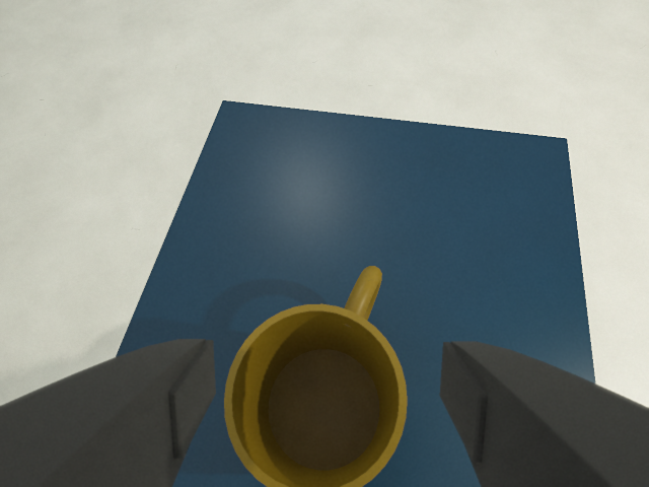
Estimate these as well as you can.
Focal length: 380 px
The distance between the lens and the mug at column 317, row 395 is 221 millimetres.
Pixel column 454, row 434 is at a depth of 213 millimetres.
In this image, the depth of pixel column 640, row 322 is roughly 238 millimetres.
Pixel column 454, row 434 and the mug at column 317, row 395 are 80 millimetres apart.
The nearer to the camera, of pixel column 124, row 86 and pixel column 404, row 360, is pixel column 404, row 360.
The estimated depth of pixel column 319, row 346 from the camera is 225 millimetres.
